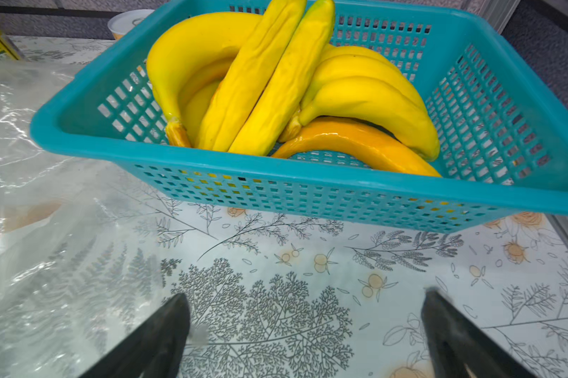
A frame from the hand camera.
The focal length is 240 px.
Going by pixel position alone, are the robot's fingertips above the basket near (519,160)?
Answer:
No.
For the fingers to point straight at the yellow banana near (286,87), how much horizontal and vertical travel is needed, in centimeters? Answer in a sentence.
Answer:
Getting the TCP in line with the yellow banana near (286,87) takes 1.6 cm to the left and 5.4 cm up.
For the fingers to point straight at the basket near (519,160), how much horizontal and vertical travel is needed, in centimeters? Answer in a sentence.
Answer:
Getting the TCP in line with the basket takes 17.5 cm to the right and 0.9 cm up.
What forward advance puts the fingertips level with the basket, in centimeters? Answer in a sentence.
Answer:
The remaining forward travel before the fingers are even with the basket is 11.4 cm.
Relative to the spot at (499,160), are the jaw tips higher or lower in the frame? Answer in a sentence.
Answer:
In the frame, the jaw tips appear lower than the spot at (499,160).
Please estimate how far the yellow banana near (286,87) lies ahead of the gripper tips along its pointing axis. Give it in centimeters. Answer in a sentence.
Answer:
Measured along the approach axis, the fingertips are short of the yellow banana near (286,87) by 15.9 cm.
